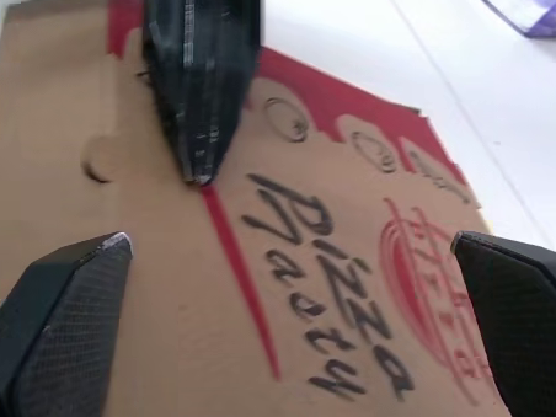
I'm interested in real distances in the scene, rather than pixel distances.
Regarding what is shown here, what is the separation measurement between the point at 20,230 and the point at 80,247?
0.031 m

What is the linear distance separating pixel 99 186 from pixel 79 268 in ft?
0.151

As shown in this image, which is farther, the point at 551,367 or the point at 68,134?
the point at 68,134

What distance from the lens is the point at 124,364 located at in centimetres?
9.2

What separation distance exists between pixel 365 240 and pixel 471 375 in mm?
54

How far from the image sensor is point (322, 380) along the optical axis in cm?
11.9

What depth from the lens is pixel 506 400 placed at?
0.281 feet

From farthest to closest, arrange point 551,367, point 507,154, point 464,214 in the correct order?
point 507,154
point 464,214
point 551,367

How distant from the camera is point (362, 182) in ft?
0.622

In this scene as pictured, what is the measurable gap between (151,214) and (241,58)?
2.00 inches

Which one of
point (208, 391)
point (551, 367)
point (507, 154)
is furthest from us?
point (507, 154)

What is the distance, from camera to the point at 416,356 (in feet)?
0.479

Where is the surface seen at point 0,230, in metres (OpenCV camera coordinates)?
(-0.062, 0.005, 0.105)

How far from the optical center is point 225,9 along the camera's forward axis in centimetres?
13.2

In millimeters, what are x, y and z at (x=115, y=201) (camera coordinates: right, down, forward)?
(-39, -2, 115)

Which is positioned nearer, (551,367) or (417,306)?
(551,367)

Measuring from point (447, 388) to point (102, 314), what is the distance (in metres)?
0.107

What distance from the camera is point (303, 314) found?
0.425 ft

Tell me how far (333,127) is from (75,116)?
10.8cm

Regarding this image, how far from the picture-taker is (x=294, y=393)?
11.2 cm

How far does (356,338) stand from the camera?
0.444 ft

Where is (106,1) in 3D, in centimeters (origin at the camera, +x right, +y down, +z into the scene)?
(-6.0, -7.2, 16.3)

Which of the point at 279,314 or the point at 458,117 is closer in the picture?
the point at 279,314
